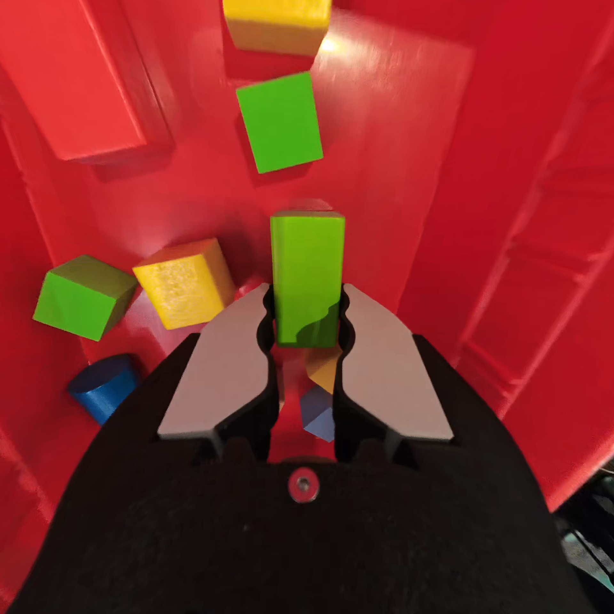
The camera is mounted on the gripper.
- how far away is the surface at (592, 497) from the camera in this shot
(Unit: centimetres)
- 189.9 cm
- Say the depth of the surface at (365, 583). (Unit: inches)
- 1.5 in
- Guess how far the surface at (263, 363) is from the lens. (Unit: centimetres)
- 8.1 cm
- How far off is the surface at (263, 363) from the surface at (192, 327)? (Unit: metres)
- 0.089 m
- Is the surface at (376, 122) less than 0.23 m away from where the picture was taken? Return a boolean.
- true
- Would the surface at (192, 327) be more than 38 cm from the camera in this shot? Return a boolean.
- false
